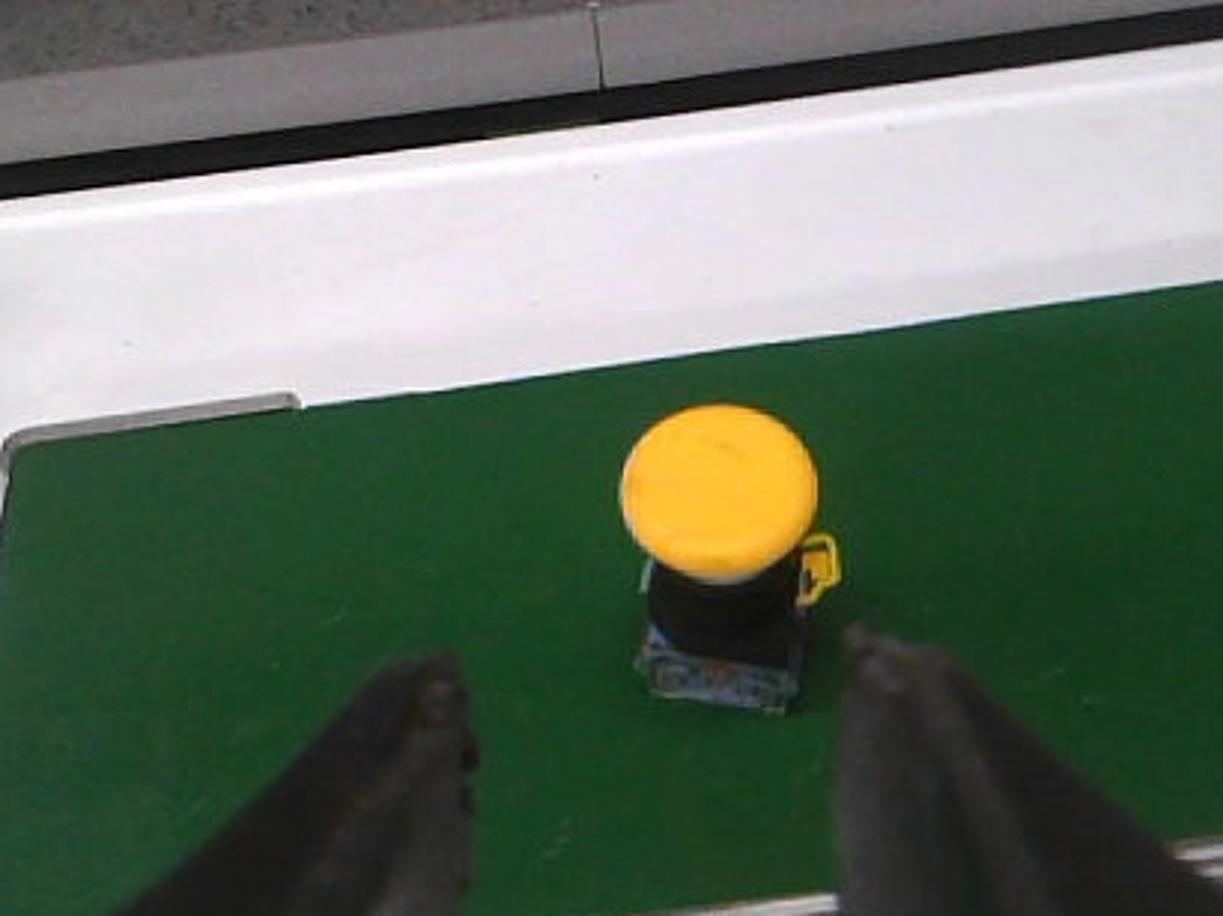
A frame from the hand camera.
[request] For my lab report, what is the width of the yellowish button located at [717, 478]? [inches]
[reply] 1.5 inches.
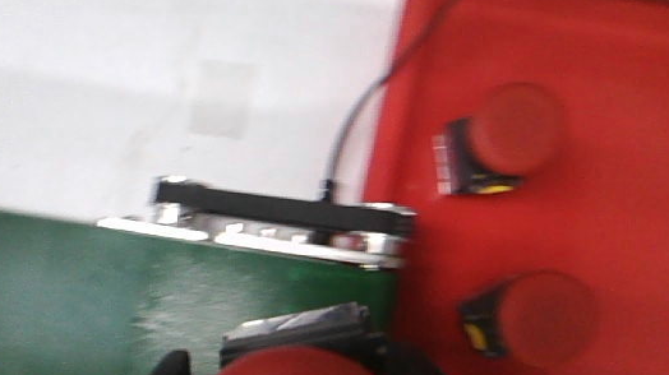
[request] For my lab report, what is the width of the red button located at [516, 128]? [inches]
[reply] 1.4 inches.
